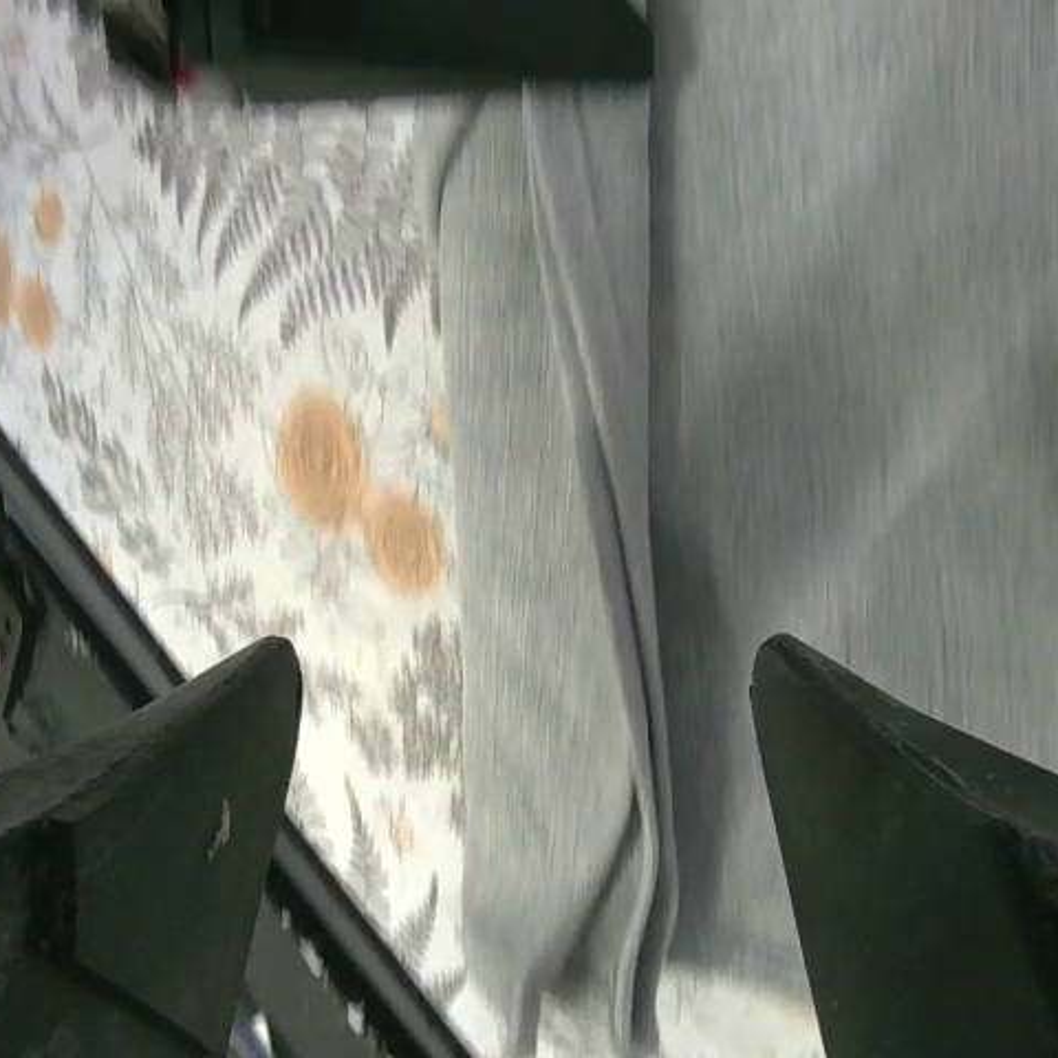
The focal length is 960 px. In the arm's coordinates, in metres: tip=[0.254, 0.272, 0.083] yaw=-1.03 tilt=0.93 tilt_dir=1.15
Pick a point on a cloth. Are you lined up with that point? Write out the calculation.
Cloth: at (926, 375)
Where the gripper would land if lowered straight down: (742, 579)
Gap right in the image ~ 0.037 m
Gap up in the image ~ 0.043 m
Image right, in the arm's axes = (cos(yaw), sin(yaw)) = (cos(-1.03), sin(-1.03)) = (0.515, -0.857)
Image up, in the arm's axes = (-sin(yaw), cos(yaw)) = (0.857, 0.515)
Move = gap right * image right + gap up * image up = 0.037 * (0.515, -0.857) + 0.043 * (0.857, 0.515) = (0.056, -0.010) m
Target = tip + move = (0.254, 0.272) + (0.056, -0.010) = (0.310, 0.262) m
Length of the move = sqrt(0.056**2 + (-0.010)**2) = 0.057 m
Lined up (within 0.02 m)? 0.057 >= 0.02, so no
